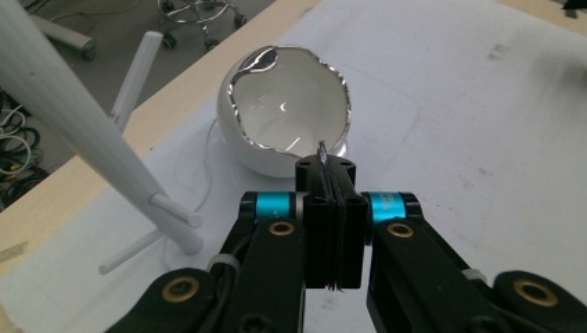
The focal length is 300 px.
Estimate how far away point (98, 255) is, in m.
0.286
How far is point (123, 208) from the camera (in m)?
0.312
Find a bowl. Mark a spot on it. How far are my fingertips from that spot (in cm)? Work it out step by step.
Where the fingertips would meet: at (320, 183), depth ≈ 11.2 cm
Bowl: at (284, 103), depth ≈ 34.5 cm
Ahead = object depth − fingertip depth = 34.5 − 11.2 = 23.3 cm
Right of the fingertips ≈ -1.9 cm
Down from the fingertips ≈ -7.8 cm
Total distance = √(ahead² + right² + down²) = √(23.3² + (-1.9)² + (-7.8)²) = 24.6 cm
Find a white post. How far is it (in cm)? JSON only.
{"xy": [39, 81], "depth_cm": 9.8}
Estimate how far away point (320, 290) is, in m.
0.283
